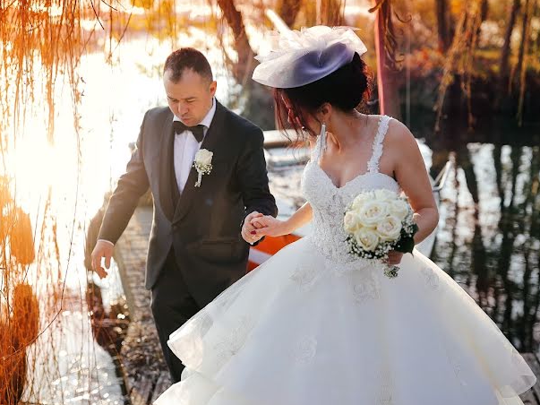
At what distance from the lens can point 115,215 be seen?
11.1 feet

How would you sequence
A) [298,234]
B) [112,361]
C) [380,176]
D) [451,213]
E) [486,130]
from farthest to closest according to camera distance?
[486,130] → [451,213] → [298,234] → [112,361] → [380,176]

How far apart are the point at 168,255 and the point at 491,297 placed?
16.1 ft

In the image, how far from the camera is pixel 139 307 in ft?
21.9

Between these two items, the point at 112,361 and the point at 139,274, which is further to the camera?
the point at 139,274

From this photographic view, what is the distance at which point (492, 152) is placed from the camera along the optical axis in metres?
15.1

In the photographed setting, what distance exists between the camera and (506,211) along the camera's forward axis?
10.9 m

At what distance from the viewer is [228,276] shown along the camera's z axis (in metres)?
3.37

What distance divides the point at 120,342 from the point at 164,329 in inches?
107

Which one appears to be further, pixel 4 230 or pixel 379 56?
pixel 379 56

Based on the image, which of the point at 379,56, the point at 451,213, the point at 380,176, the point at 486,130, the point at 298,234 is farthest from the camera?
the point at 486,130

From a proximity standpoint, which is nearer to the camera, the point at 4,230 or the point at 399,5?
the point at 4,230

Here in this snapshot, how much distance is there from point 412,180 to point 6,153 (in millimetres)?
1410

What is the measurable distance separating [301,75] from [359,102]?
0.25 m

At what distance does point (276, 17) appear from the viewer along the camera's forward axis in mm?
7355

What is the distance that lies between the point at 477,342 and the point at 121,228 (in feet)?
5.22

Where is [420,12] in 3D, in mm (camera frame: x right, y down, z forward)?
(3597, -4537, 18948)

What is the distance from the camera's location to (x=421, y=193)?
8.36 feet

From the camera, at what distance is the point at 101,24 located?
2.63 metres

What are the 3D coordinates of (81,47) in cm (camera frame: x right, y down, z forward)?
(-71, -58, 291)

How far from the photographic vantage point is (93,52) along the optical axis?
3.15 metres

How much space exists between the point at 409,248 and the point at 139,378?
3.04 metres

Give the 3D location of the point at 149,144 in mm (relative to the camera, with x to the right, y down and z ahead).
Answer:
(-529, -253, 3414)
